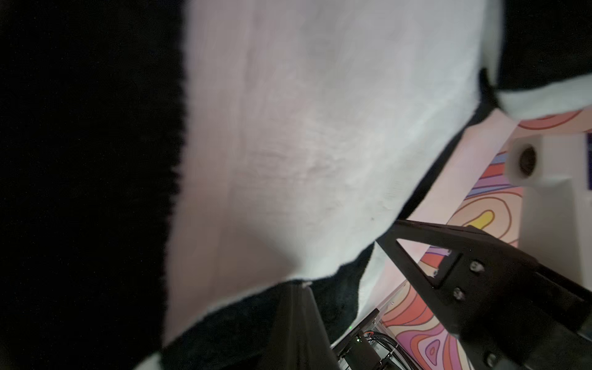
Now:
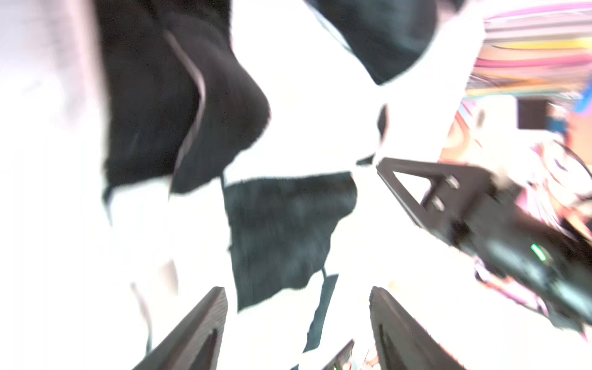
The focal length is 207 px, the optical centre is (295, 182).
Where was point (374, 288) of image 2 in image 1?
moved
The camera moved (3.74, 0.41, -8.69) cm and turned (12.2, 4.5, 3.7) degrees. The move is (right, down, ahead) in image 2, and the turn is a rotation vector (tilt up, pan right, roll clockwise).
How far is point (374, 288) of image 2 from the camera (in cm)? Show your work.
Same point in image 1: it moved, so can't triangulate
Estimated depth ≈ 9.3 cm
